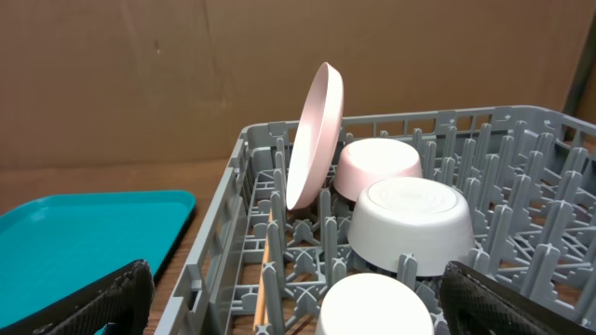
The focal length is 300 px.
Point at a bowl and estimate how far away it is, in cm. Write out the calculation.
Pixel: (411, 218)
Endpoints: (353, 215), (473, 236)
Size in the image = sqrt((473 - 353)**2 + (236 - 215)**2) = 122 px
Physical size ~ 10.4 cm
Depth = focal length * physical size / size in the image = 300 * 10.4 / 122 = 25.6 cm
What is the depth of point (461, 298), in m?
0.083
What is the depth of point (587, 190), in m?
0.399
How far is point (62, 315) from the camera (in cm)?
6.1
